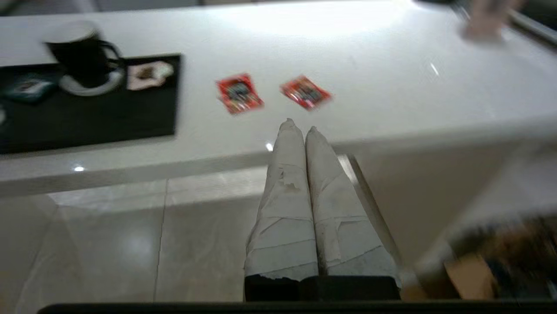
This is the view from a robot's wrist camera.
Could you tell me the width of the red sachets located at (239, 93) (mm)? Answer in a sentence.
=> Width-wise, the red sachets located at (239, 93) comes in at 67 mm.
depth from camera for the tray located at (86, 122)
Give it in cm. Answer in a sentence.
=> The z-distance from the camera to the tray located at (86, 122) is 47.1 cm.
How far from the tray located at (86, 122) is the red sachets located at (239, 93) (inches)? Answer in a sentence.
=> The distance separating the red sachets located at (239, 93) and the tray located at (86, 122) is roughly 10.4 in.
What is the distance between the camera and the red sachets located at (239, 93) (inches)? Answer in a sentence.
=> Measured from the camera, the red sachets located at (239, 93) is 20.6 in away.
